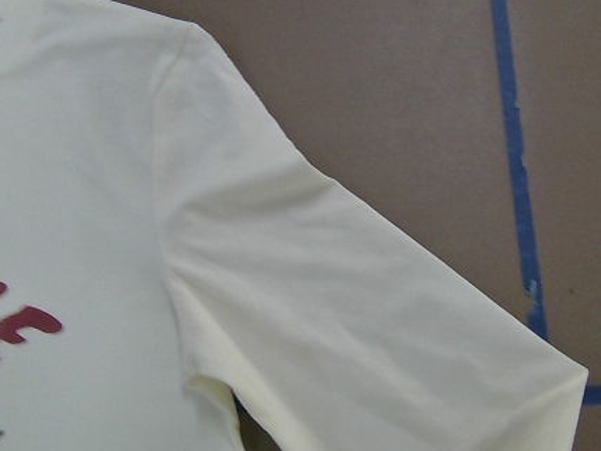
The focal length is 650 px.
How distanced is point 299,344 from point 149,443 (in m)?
0.101

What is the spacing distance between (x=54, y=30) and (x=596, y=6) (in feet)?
1.165

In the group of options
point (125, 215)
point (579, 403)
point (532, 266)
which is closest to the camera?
point (579, 403)

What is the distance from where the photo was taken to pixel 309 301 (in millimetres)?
378

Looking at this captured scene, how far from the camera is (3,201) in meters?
0.411

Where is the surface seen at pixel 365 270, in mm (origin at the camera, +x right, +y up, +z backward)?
(38, -26, -381)

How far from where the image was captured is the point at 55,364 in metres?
0.376

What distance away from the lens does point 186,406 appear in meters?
0.364

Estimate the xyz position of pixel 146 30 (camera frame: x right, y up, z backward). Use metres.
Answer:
(-0.103, 0.131, -0.439)

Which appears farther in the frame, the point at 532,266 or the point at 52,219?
the point at 52,219

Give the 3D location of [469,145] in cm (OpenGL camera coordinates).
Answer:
(10.3, 4.8, -39.9)

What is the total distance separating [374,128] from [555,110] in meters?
0.110

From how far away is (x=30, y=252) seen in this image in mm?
399

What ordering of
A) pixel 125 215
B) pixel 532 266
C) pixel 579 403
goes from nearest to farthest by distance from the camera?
pixel 579 403
pixel 532 266
pixel 125 215

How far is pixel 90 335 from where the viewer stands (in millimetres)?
381

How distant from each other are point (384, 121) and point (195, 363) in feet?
0.610

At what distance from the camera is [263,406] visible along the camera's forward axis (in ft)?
1.189

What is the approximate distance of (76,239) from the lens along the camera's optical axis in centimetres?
39.9

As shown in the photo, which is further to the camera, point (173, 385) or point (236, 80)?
point (236, 80)

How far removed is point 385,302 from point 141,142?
0.604 feet

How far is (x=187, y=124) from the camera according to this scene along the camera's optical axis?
1.368 feet

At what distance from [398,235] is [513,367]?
98 millimetres

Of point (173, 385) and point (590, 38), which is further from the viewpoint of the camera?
point (590, 38)
